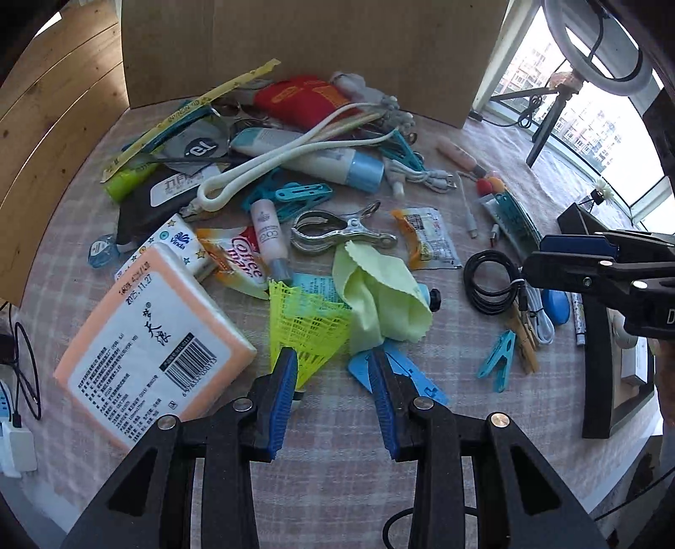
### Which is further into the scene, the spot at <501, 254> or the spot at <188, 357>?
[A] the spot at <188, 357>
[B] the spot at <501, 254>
[B]

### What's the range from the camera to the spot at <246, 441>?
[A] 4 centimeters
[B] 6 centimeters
[B]

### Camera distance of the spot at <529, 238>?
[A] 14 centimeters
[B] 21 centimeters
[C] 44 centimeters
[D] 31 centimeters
[B]

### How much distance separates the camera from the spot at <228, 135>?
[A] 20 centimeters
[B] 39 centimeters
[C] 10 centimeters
[A]

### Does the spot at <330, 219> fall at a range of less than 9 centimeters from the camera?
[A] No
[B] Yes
[A]

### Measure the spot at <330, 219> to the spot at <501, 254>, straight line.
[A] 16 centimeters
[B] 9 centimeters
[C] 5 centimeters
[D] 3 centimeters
[A]

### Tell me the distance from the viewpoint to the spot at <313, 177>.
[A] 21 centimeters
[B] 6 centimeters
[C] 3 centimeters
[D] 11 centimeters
[A]

